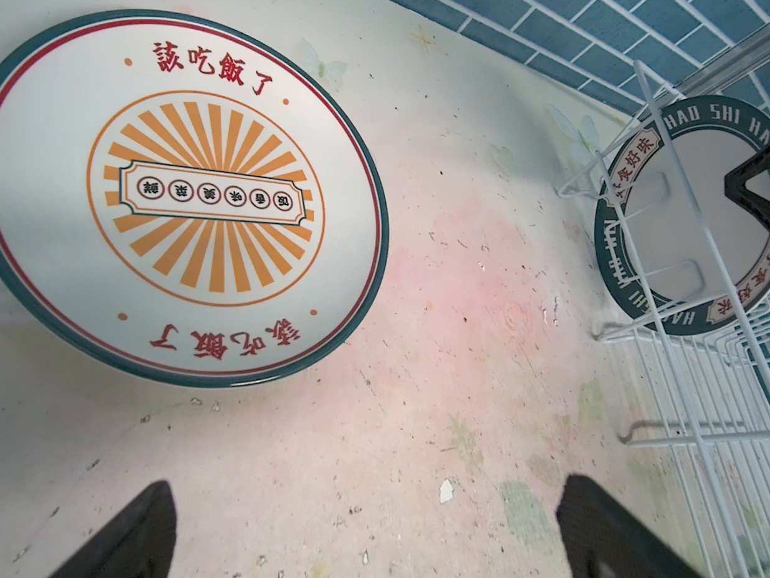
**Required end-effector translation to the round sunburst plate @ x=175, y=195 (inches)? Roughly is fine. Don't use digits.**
left: four inches, then up: one inch, then forward: six inches

